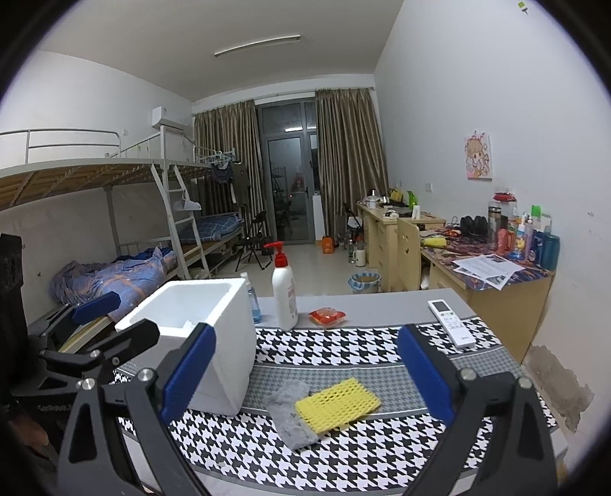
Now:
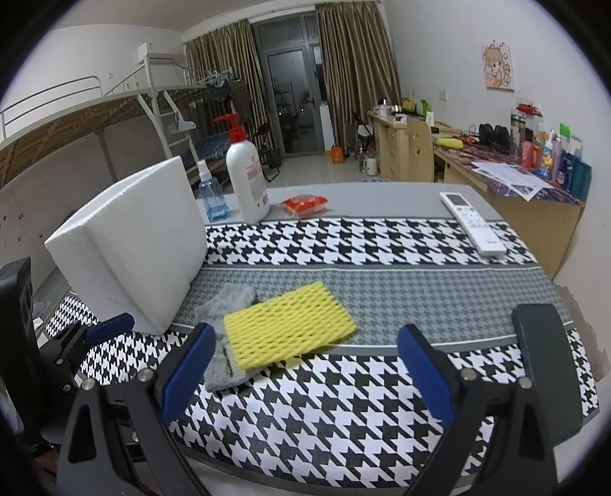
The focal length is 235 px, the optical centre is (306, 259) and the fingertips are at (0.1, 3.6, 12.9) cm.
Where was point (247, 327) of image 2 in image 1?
[314, 408]
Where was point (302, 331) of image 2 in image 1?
[350, 408]
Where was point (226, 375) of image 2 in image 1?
[306, 438]
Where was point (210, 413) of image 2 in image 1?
[294, 463]
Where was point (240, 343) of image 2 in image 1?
[313, 417]
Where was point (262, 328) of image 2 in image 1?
[324, 408]
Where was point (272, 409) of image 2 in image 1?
[336, 454]
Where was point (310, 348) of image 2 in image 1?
[355, 417]
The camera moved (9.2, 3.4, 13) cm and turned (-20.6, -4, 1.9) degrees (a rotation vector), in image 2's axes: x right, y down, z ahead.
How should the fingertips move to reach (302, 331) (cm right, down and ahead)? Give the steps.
In image 1: (350, 408)
Lens distortion: too large to triangulate
Depth by eye: about 20.0 cm
Right of the camera: about -0.3 cm
Down from the camera: about 6.3 cm
From the fingertips = (right, down, depth) - fingertips = (-0.3, 6.3, 20.0) - (0.1, 3.6, 12.9) = (-0.4, 2.7, 7.1) cm
Between the fingers? no
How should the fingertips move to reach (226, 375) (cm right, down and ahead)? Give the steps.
In image 1: (306, 438)
Lens distortion: too large to triangulate
Depth by eye: about 17.0 cm
Right of the camera: about -6.6 cm
Down from the camera: about 9.6 cm
From the fingertips = (right, down, depth) - fingertips = (-6.6, 9.6, 17.0) - (0.1, 3.6, 12.9) = (-6.7, 6.0, 4.1) cm
Between the fingers? no
